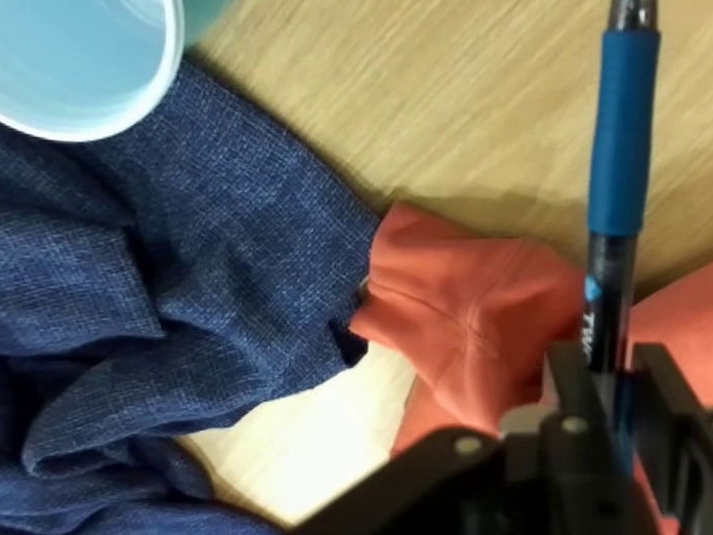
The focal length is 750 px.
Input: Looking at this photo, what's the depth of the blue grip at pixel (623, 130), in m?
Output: 0.148m
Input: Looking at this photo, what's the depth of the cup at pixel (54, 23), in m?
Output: 0.303m
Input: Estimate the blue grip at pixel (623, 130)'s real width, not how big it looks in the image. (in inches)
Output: 0.4in
